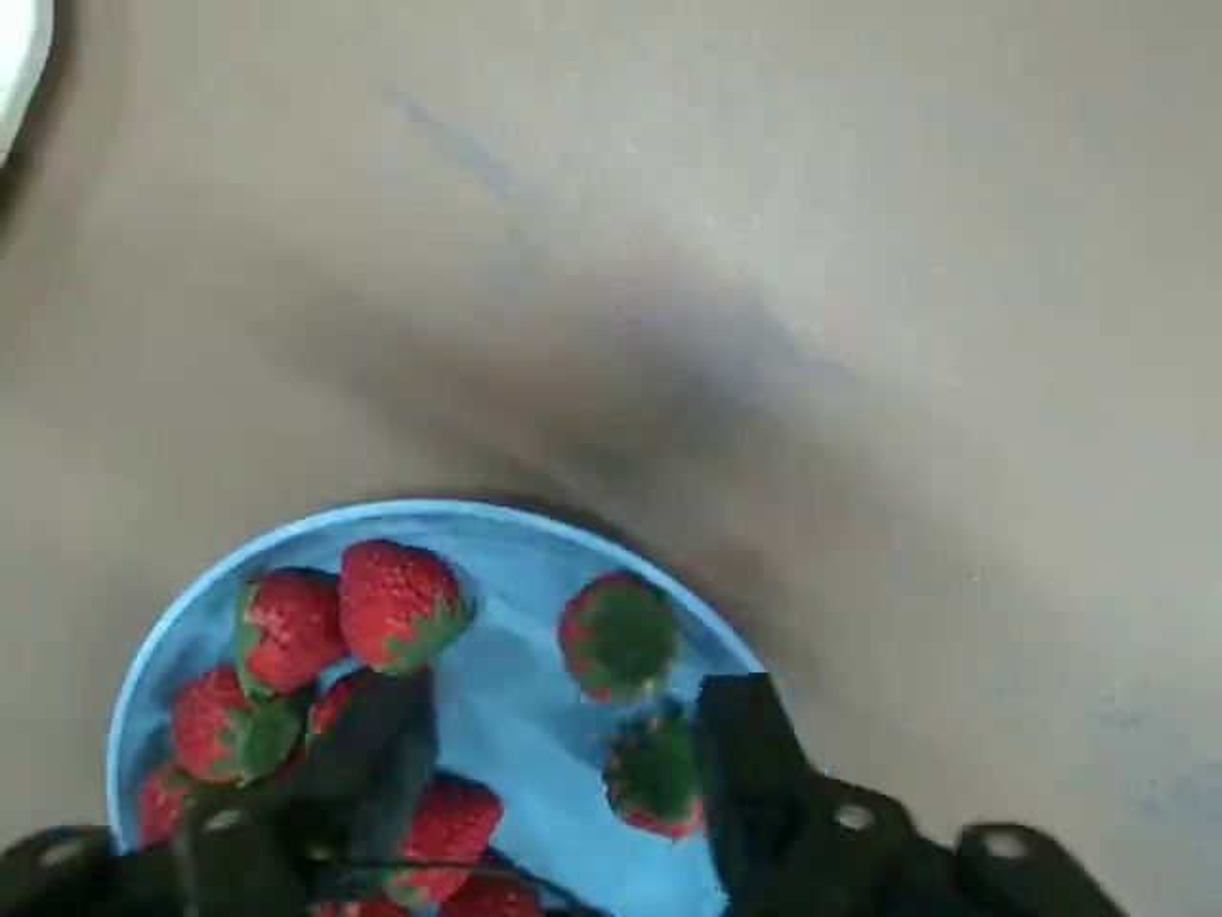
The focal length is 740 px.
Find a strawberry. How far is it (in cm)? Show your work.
Location: (398, 604)
Opposite edges: (340, 606), (470, 606)
Size in the image = 470 - 340 = 130 px
Actual size ≈ 3.3 cm
Depth = focal length × actual size / size in the image = 740 × 3.3 / 130 = 18.8 cm
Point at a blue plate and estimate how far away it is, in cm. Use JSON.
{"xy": [526, 717], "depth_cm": 21.6}
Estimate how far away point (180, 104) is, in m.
0.185
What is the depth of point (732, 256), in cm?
18.6
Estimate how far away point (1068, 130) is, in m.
0.175
